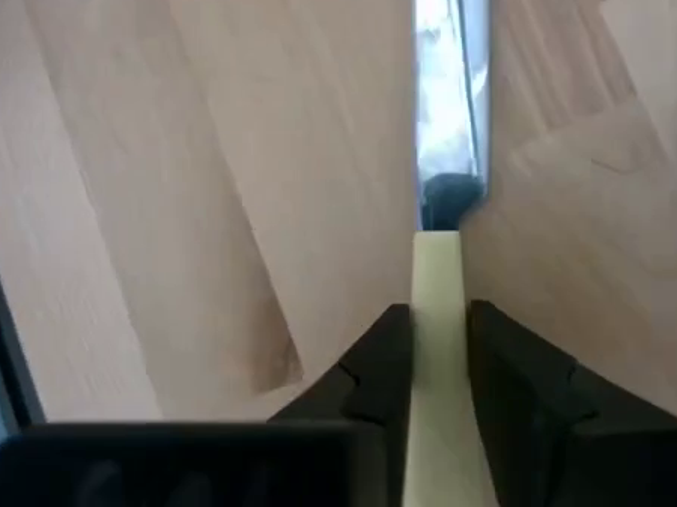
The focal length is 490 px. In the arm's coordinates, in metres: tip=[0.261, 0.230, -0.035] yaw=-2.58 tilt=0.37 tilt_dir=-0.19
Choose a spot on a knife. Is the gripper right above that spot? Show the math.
Knife: pixel (444, 474)
Going straight down, the gripper lands at: (437, 320)
Offset right in the image ≈ 0.006 m
Offset up in the image ≈ -0.021 m
Image right, in the arm's axes = (cos(yaw), sin(yaw)) = (cos(-2.58), sin(-2.58)) = (-0.846, -0.533)
Image up, in the arm's axes = (-sin(yaw), cos(yaw)) = (0.533, -0.846)
Move = offset right × image right + offset up × image up = 0.006 × (-0.846, -0.533) + (-0.021) × (0.533, -0.846) = (-0.016, 0.015) m
Target = tip + move = (0.261, 0.230) + (-0.016, 0.015) = (0.245, 0.245) m
Distance to move = √((-0.016)² + 0.015²) = 0.022 m
Lined up (within 0.02 m)? 0.022 ≥ 0.02, so no
